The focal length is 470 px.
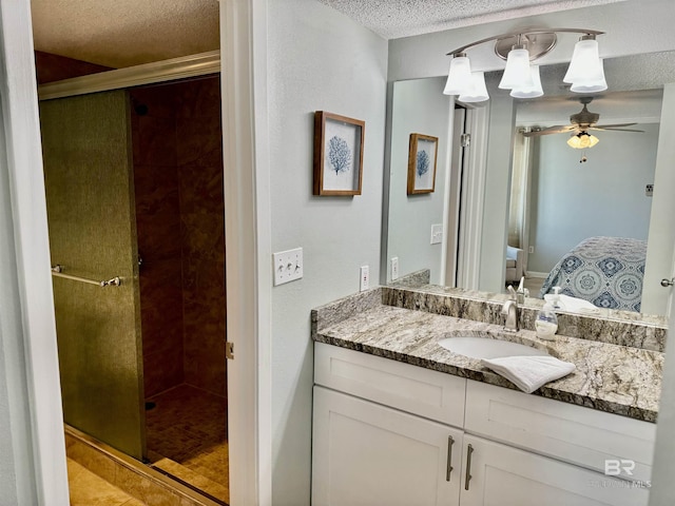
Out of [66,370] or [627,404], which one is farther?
[66,370]

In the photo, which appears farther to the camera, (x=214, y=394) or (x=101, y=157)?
(x=214, y=394)

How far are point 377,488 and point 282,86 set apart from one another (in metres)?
1.40

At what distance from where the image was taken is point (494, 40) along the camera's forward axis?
1.77 metres

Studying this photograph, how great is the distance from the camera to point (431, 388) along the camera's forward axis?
150 cm

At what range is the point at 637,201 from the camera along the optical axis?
1.65 metres

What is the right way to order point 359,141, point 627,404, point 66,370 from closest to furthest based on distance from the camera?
point 627,404, point 359,141, point 66,370

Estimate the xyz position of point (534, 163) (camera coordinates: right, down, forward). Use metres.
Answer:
(0.77, -0.35, 1.83)

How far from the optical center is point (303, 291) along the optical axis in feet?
5.47

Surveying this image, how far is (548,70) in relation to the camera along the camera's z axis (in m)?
1.71

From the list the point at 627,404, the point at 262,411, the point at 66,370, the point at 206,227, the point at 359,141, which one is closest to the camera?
the point at 627,404

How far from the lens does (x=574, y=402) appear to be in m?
1.26

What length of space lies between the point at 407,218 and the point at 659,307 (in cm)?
100

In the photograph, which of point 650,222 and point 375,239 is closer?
point 650,222

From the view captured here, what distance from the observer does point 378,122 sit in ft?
6.48

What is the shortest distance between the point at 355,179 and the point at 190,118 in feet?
5.02

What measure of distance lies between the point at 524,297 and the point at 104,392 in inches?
78.6

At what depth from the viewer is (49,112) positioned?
226 centimetres

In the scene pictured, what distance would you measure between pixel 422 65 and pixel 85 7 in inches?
50.3

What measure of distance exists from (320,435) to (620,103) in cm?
162

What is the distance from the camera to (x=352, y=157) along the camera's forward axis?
1.80 meters

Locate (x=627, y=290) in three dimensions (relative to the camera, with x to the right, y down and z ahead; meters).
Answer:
(1.05, 0.14, 1.70)

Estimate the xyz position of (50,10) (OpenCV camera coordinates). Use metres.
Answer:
(-1.03, -0.87, 1.68)
